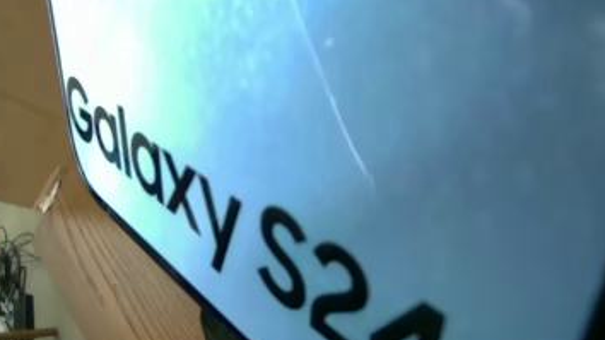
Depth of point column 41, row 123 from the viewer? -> Looks like 29.9in.
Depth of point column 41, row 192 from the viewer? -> Looks like 31.9in.
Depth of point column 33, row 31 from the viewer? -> Looks like 27.3in.
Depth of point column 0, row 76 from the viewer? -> Looks like 27.4in.
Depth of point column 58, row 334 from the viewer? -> Looks like 83.9in.
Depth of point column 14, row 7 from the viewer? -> Looks like 26.3in.
